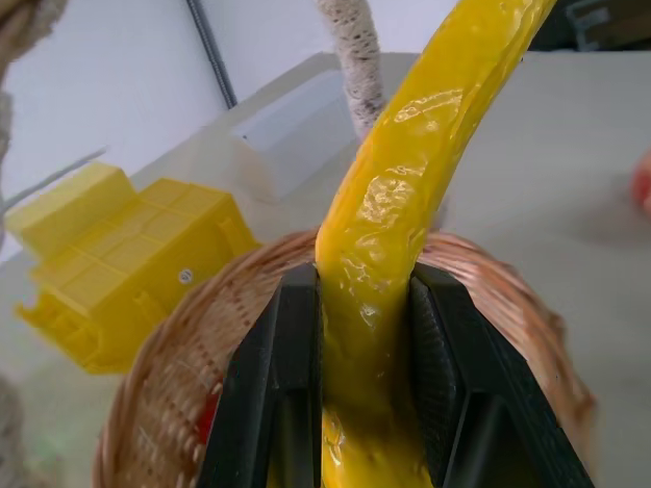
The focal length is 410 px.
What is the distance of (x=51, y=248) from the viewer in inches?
13.83

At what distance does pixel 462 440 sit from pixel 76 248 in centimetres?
37.0

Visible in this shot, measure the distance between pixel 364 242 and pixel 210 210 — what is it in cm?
27.1

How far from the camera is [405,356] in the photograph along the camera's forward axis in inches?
3.31

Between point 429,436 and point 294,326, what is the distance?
0.102 feet

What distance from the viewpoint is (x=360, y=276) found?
8.2 cm

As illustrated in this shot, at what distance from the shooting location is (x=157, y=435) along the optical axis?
209 millimetres

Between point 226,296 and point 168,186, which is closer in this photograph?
point 226,296

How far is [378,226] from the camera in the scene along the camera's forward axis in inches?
3.27

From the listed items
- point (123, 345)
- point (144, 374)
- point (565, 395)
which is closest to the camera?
point (565, 395)

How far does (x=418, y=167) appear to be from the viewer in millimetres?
84

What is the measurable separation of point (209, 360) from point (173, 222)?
0.135m

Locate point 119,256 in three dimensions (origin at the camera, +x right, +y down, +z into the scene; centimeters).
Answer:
(-16.1, 1.0, 31.9)

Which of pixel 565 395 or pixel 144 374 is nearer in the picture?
pixel 565 395

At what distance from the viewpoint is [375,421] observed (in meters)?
0.083

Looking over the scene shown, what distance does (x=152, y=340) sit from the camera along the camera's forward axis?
0.712 ft

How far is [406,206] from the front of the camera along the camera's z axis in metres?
0.084

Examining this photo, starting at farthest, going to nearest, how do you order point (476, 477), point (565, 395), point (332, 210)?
1. point (565, 395)
2. point (332, 210)
3. point (476, 477)

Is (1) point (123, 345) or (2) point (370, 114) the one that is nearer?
(2) point (370, 114)

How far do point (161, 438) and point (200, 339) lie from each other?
2.16 inches

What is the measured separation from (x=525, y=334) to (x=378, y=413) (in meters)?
0.107

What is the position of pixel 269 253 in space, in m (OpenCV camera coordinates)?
(-0.033, 0.006, 0.246)

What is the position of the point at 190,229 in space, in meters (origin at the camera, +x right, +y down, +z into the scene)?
(-0.107, -0.012, 0.324)
